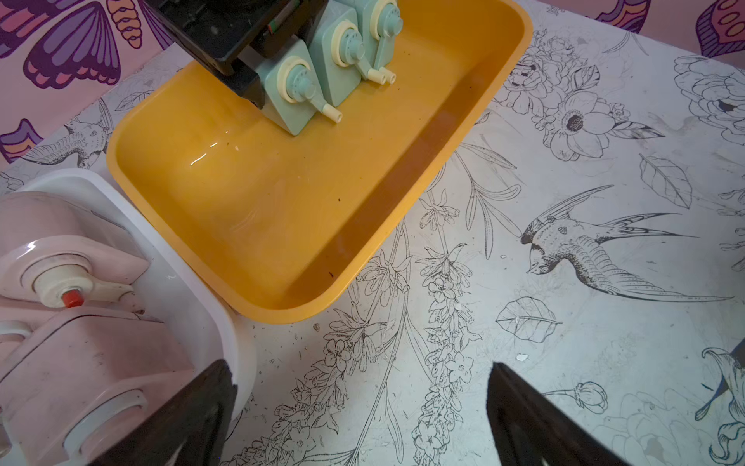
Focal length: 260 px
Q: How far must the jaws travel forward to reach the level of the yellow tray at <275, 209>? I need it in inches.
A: 6.9
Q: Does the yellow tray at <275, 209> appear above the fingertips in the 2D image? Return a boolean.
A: true
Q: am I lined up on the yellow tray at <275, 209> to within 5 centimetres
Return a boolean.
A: false
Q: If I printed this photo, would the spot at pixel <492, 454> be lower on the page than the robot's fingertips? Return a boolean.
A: true
